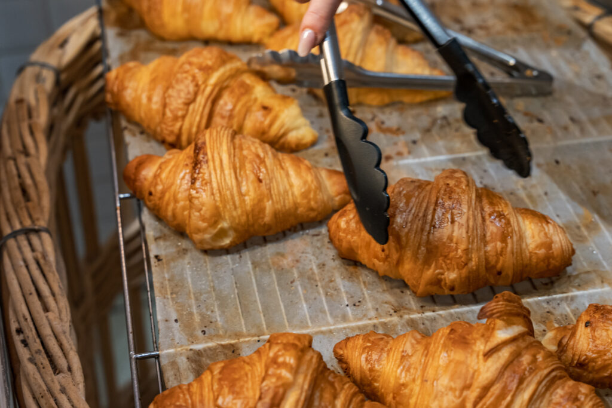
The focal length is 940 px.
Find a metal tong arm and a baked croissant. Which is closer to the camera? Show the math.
Metal tong arm: at (383, 79), depth: about 70.3 cm
Baked croissant: at (454, 237), depth: about 57.3 cm
Compare the depths: 57.3 < 70.3
Closer: baked croissant
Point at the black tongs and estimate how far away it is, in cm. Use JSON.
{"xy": [354, 146], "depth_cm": 56.0}
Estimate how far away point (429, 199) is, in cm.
58.4
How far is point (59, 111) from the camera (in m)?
0.752
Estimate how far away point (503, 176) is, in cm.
67.2
